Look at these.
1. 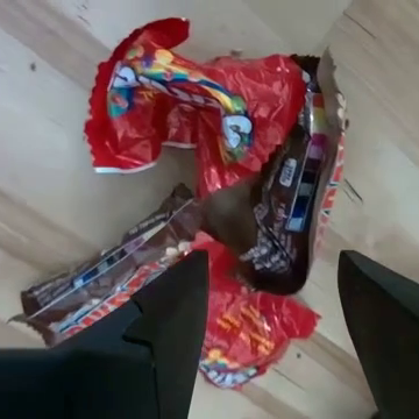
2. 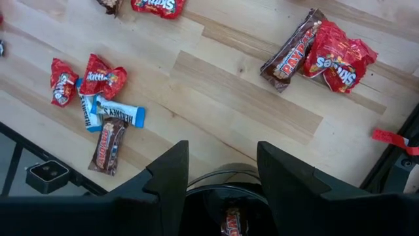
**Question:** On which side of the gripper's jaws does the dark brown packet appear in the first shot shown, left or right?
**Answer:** left

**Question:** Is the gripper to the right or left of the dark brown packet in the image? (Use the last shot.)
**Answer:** right

